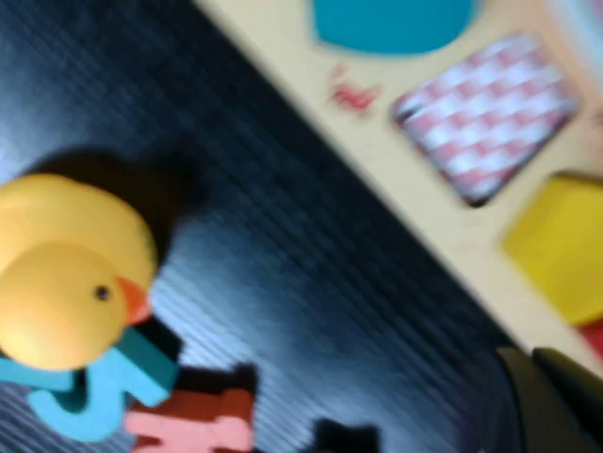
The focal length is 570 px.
Query: Compute the depth of pixel column 343, row 55 in camera coordinates. Tell me briefly.
Result: I'd estimate 119 millimeters.
Query: Find the depth of pixel column 41, row 106. Tell me briefly.
Result: Roughly 131 millimeters.
Query: camera distance: pixel column 346, row 37 less than pixel column 398, row 329? Return a boolean.
Result: true
Query: Find the distance between pixel column 228, row 348 and pixel column 346, row 37. Tell me briefly.
Result: My estimate is 88 millimeters.
Query: Can you tell how far pixel column 40, row 310 is from the camera? Tell me briefly.
Result: Its depth is about 109 millimeters.
Query: Which would the camera see as farther away: pixel column 37, row 289 or pixel column 228, row 348? Tell me briefly.
Result: The more distant is pixel column 228, row 348.
